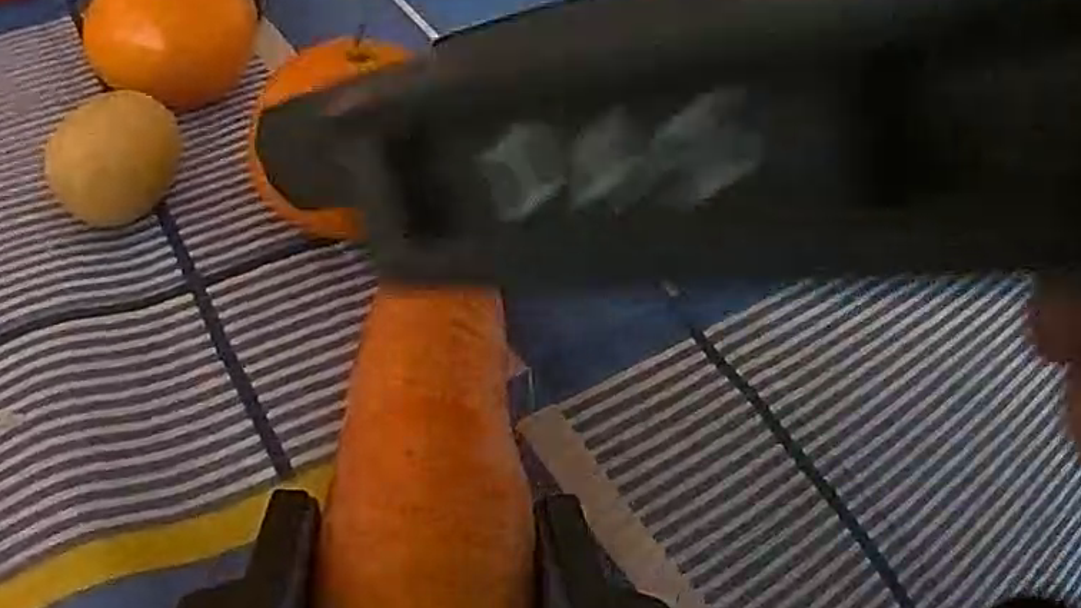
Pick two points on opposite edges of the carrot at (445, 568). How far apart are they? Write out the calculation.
True size ≈ 2.7 cm
Edge pixels: (315, 568), (532, 568)
Apparent size = 532 - 315 = 217 px
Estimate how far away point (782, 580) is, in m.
0.13
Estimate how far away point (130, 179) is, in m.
0.15
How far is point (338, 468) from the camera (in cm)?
11.4
